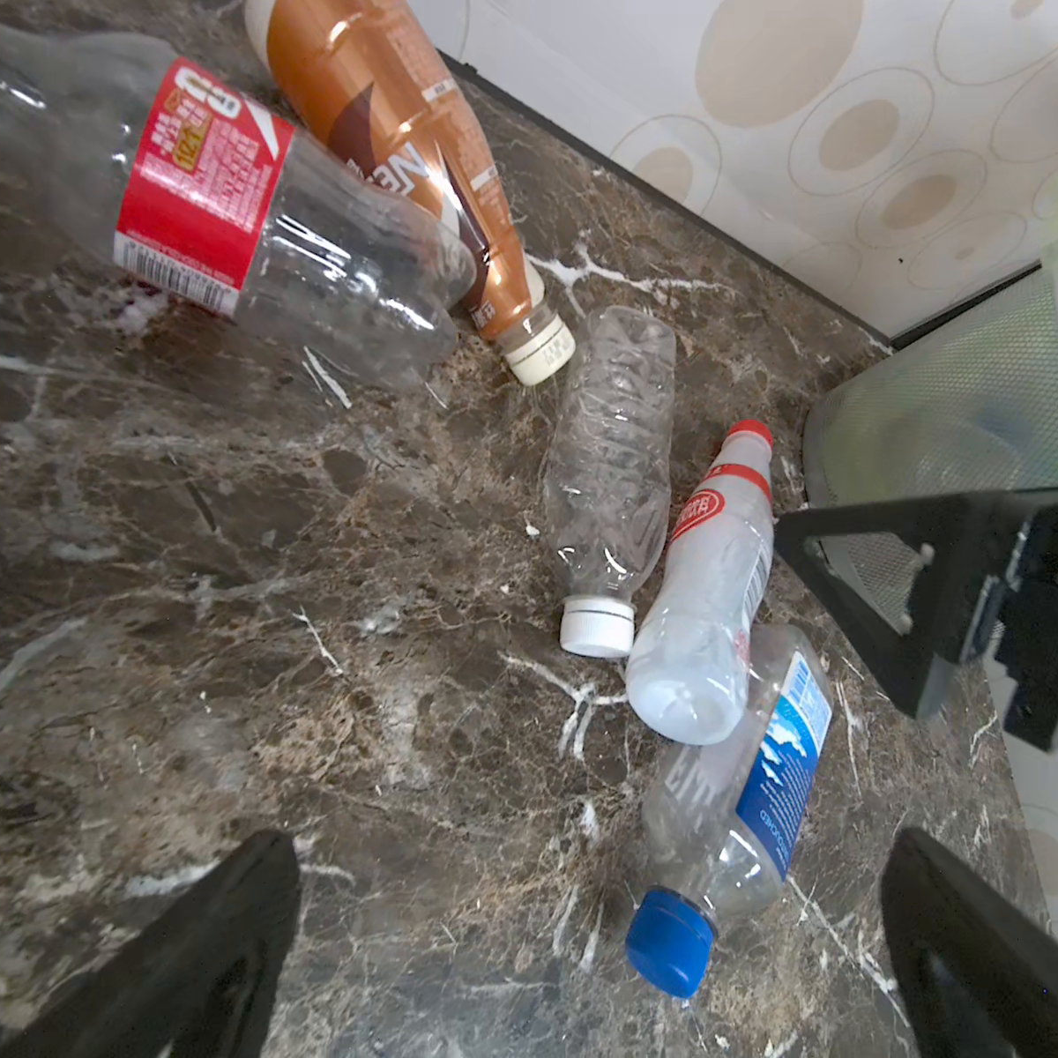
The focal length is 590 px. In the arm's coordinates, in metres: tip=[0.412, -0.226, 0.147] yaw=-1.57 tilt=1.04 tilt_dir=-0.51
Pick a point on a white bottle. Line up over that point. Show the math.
White bottle: pixel (690, 644)
Spot straight below the gripper: (310, 832)
Gap right in the picture: about 0.122 m
Gap up in the picture: about 0.062 m
Picture right, in the arm's axes = (cos(yaw), sin(yaw)) = (cos(-1.57), sin(-1.57)) = (0.001, -1.000)
Picture up, in the arm's axes = (-sin(yaw), cos(yaw)) = (1.000, 0.001)
Move = gap right * picture right + gap up * picture up = 0.122 * (0.001, -1.000) + 0.062 * (1.000, 0.001) = (0.062, -0.122) m
Goal = tip + move = (0.412, -0.226) + (0.062, -0.122) = (0.474, -0.348) m
Length of the move = sqrt(0.062^2 + (-0.122)^2) = 0.137 m
Lined up to begin with (within 0.02 m)? 0.137 >= 0.02, so no
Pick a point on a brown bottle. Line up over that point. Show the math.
Brown bottle: pixel (355, 63)
Spot straight below the gripper: (310, 832)
Gap right in the picture: about -0.042 m (measured parallel to the ground, though from here the point appears right of the landing spot)
Gap up in the picture: about 0.236 m
Picture right, in the arm's axes = (cos(yaw), sin(yaw)) = (cos(-1.57), sin(-1.57)) = (0.001, -1.000)
Picture up, in the arm's axes = (-sin(yaw), cos(yaw)) = (1.000, 0.001)
Move = gap right * picture right + gap up * picture up = -0.042 * (0.001, -1.000) + 0.236 * (1.000, 0.001) = (0.236, 0.042) m
Goal = tip + move = (0.412, -0.226) + (0.236, 0.042) = (0.648, -0.184) m
Length of the move = sqrt(0.236^2 + 0.042^2) = 0.240 m
Lined up to begin with (within 0.02 m)? 0.240 >= 0.02, so no
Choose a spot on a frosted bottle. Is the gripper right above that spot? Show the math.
Frosted bottle: pixel (607, 460)
Spot straight below the gripper: (310, 832)
Gap right in the picture: about 0.090 m
Gap up in the picture: about 0.137 m
Picture right, in the arm's axes = (cos(yaw), sin(yaw)) = (cos(-1.57), sin(-1.57)) = (0.001, -1.000)
Picture up, in the arm's axes = (-sin(yaw), cos(yaw)) = (1.000, 0.001)
Move = gap right * picture right + gap up * picture up = 0.090 * (0.001, -1.000) + 0.137 * (1.000, 0.001) = (0.137, -0.090) m
Goal = tip + move = (0.412, -0.226) + (0.137, -0.090) = (0.549, -0.316) m
Length of the move = sqrt(0.137^2 + (-0.090)^2) = 0.164 m
Lined up (within 0.02 m)? 0.164 >= 0.02, so no
